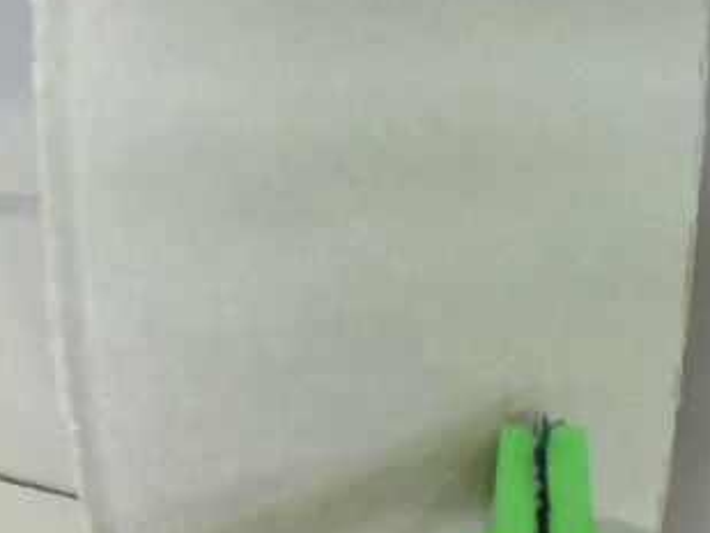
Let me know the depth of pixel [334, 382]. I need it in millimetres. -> 130
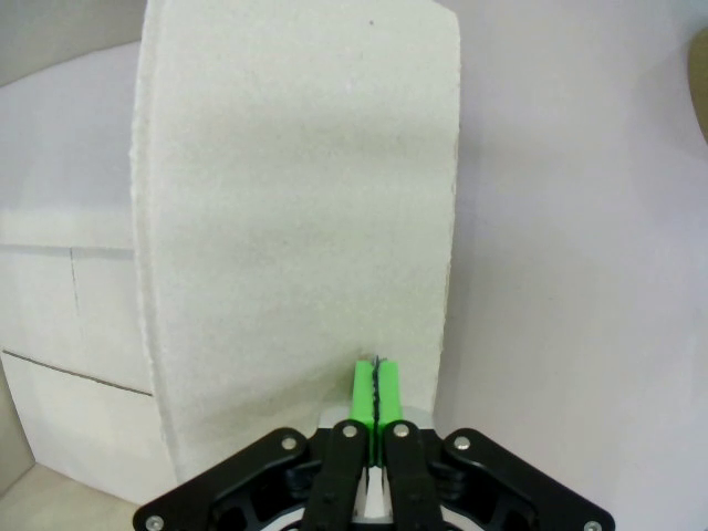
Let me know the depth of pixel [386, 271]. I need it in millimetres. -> 144
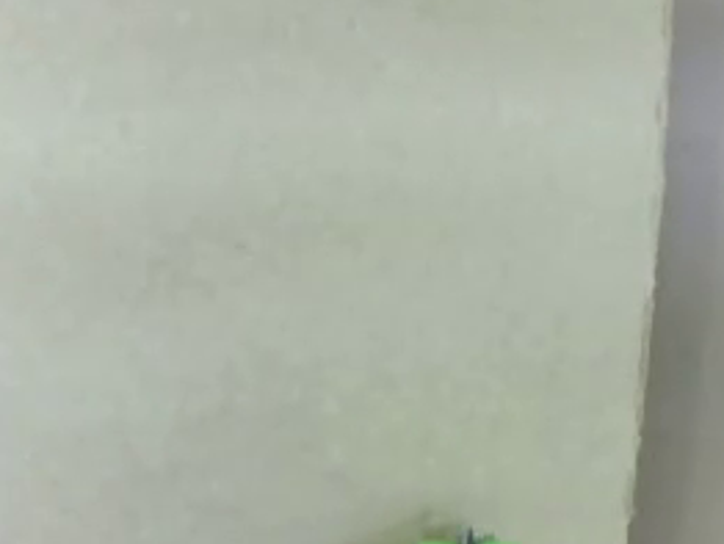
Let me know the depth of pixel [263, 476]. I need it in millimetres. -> 130
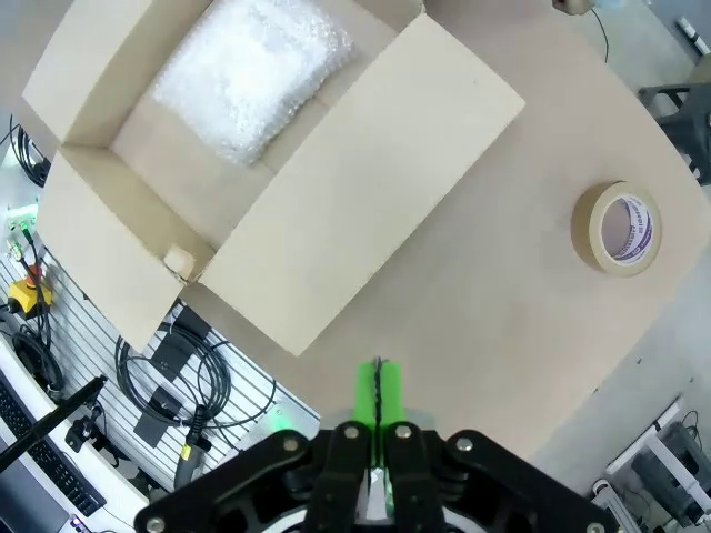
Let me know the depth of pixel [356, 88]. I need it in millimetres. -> 325
